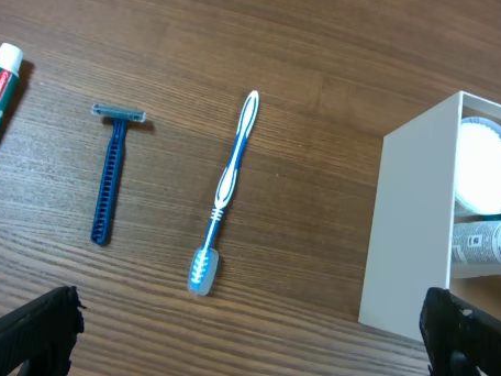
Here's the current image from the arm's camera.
Q1. Panning which way, left or right, would bring the blue razor located at 123,115 through the centre of the view before it exits?
A1. Left.

Q2. In a swap of the blue razor located at 123,115 and the blue-white toothbrush located at 203,266, is the blue razor located at 123,115's trip across the image toward the left or right?
A2. Right.

Q3. Which side of the photo, bottom or top, should a crop start from so that the blue razor located at 123,115 disappears before the blue-white toothbrush located at 203,266?
A3. Top.

